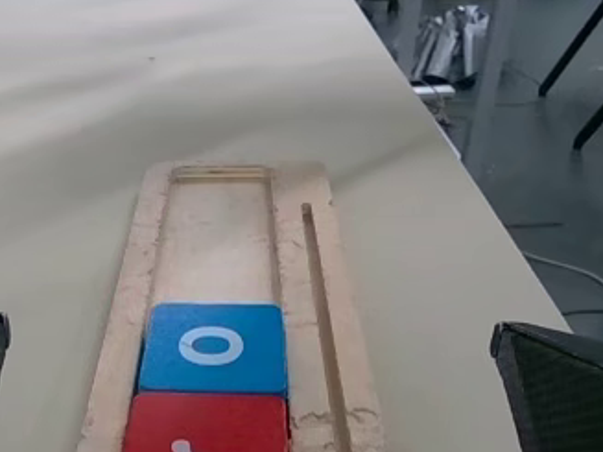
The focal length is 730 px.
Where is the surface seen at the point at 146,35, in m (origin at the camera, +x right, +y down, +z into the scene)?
(-0.086, -0.105, 0.402)

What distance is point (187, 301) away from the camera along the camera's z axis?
0.612 ft

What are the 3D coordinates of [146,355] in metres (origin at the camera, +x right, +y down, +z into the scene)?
(-0.035, 0.029, 0.157)

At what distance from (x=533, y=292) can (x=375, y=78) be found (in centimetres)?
17.0

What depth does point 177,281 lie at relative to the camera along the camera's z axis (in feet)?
0.639

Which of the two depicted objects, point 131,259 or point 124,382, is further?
point 131,259

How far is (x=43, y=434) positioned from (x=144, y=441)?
3.2 cm

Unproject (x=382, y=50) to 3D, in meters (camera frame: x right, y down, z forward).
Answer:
(0.040, -0.089, 0.387)

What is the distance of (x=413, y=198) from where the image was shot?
0.249 meters

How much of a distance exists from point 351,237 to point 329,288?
40 millimetres

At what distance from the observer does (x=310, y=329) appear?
0.175 meters

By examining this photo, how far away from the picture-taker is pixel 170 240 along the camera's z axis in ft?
0.699

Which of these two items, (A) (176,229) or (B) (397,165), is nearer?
(A) (176,229)

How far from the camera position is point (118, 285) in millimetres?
188

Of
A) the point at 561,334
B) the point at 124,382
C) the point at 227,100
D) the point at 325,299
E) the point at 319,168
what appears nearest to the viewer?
the point at 561,334

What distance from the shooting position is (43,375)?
16.6 centimetres

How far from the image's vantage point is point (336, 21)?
1.423 ft

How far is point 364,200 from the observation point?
24.7cm

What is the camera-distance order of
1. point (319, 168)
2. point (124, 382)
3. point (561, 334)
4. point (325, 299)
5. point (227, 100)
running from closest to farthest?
point (561, 334) → point (124, 382) → point (325, 299) → point (319, 168) → point (227, 100)

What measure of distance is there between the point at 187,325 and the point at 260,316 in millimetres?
18

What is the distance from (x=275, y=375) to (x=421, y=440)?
0.034 m

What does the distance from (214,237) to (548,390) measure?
0.136m

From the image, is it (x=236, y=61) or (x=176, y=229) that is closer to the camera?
(x=176, y=229)
